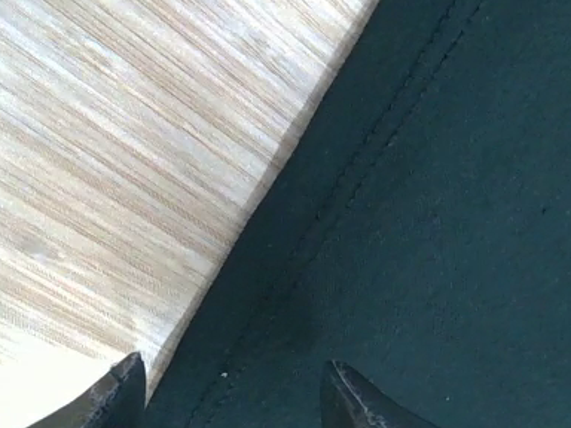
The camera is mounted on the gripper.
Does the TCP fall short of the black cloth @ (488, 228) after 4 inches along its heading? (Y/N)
N
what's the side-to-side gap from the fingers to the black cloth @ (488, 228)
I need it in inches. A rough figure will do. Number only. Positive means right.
3
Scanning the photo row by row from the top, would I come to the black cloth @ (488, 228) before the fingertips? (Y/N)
Y
